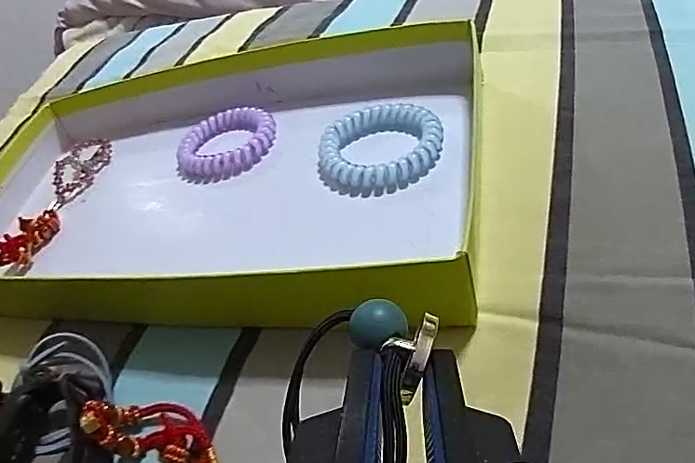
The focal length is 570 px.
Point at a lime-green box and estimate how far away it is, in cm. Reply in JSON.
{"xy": [252, 250], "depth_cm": 22.7}
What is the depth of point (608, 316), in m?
0.17
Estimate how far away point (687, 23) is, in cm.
28.5
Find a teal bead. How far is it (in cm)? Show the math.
Pixel: (377, 321)
Edge pixels: (350, 335), (402, 311)
Size in pixels = sqrt((402 - 350)**2 + (335 - 311)**2) = 57 px
True size ~ 1.3 cm
Depth = focal length * true size / size in pixels = 570 * 1.3 / 57 = 13.0 cm
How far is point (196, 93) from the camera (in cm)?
30.7
